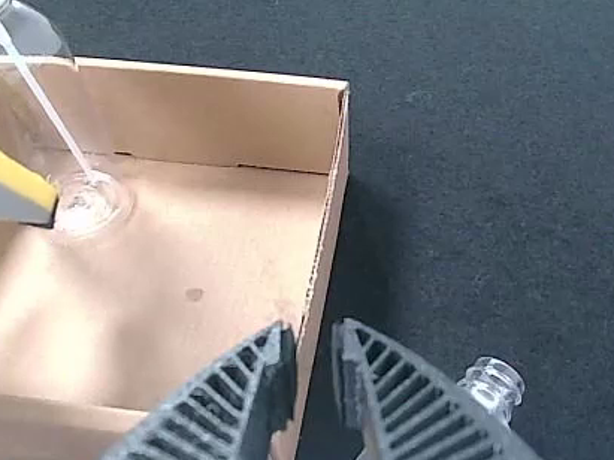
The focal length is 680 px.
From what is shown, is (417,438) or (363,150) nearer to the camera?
(417,438)

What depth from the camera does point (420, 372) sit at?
114mm

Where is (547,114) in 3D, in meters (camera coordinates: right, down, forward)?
(0.113, -0.054, 0.315)

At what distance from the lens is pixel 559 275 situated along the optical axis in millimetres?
263

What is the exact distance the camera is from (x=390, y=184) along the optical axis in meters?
0.299

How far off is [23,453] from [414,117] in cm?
21.4

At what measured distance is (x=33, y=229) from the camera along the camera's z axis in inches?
12.35

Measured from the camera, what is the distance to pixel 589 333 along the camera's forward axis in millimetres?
246

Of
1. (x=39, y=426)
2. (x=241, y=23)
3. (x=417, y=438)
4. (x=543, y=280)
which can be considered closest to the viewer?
(x=417, y=438)

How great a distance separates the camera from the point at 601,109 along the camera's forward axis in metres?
0.315

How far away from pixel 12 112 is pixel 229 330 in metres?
0.115

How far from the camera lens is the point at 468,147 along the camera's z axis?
30.8 centimetres

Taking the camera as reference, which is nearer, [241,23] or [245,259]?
[245,259]

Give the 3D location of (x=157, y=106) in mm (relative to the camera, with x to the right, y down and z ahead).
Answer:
(-66, -54, 308)

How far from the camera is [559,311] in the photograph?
0.253 metres

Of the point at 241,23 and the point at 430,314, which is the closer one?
the point at 430,314

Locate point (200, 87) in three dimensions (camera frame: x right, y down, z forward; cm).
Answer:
(-4.4, -6.0, 29.2)

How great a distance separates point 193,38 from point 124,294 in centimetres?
16.0

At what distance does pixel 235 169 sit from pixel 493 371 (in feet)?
0.540

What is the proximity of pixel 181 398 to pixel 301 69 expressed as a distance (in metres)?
0.266

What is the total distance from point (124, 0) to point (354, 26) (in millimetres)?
138

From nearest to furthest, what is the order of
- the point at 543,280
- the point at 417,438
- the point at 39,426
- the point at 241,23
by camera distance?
the point at 417,438
the point at 39,426
the point at 543,280
the point at 241,23

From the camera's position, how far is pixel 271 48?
0.366m
